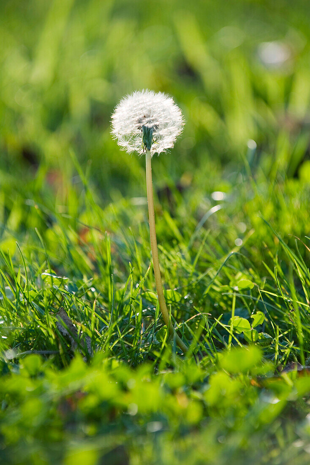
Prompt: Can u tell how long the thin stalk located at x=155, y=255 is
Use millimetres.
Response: 113 mm

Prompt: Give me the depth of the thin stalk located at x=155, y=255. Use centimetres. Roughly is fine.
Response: 32 cm

